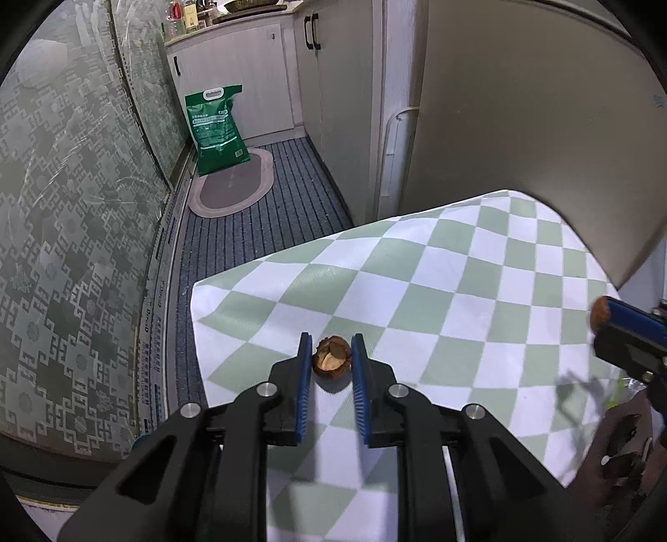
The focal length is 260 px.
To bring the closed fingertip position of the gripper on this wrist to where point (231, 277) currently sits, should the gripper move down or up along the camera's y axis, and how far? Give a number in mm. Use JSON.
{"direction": "up", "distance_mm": 34}

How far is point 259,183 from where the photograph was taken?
985 mm

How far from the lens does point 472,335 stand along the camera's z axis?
0.421 feet

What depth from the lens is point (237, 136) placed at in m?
1.02

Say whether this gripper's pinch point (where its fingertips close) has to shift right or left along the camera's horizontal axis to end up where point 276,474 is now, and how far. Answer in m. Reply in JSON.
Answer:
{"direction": "left", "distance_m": 0.024}

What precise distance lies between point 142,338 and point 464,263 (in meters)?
0.64

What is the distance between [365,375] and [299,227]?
2.499ft

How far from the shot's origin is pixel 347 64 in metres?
0.42

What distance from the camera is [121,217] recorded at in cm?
46.9

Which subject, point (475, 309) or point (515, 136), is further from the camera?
point (515, 136)

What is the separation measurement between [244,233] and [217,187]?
1.195 feet

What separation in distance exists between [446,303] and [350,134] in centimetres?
54.9

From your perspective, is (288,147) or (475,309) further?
(288,147)

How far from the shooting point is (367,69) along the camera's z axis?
35.2 centimetres

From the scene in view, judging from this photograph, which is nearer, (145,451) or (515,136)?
(145,451)

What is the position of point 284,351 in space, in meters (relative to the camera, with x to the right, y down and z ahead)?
(-0.024, 0.038, 0.124)

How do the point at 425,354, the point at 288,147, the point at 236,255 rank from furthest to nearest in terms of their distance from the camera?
the point at 288,147 > the point at 236,255 > the point at 425,354

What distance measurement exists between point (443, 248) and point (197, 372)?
24.51 inches

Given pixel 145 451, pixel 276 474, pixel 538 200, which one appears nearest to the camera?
pixel 145 451

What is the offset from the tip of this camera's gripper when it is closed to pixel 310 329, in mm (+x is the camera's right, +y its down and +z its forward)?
(-11, -6, 3)

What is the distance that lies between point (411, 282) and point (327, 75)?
2.361 feet

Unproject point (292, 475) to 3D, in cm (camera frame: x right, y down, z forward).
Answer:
(-1.7, 8.8, 8.7)

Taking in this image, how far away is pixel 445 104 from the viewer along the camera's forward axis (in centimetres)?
29.2

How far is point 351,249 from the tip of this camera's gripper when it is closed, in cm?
5.8

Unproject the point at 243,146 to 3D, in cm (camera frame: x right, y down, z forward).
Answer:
(-42.3, -62.8, 107.7)

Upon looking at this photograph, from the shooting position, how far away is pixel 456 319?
0.443ft

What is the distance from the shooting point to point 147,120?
63.7 cm
